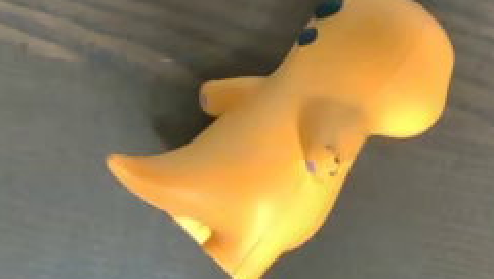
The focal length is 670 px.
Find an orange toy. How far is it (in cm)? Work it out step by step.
Location: (242, 185)
Endpoints: (181, 223), (418, 5)
Apparent size = sqrt((418 - 181)^2 + (223 - 5)^2) = 322 px
Physical size: about 12.8 cm
Depth = focal length * physical size / apparent size = 670 * 12.8 / 322 = 26.6 cm
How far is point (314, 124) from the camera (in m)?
0.245
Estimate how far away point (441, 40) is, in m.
0.276
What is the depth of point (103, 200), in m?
0.295
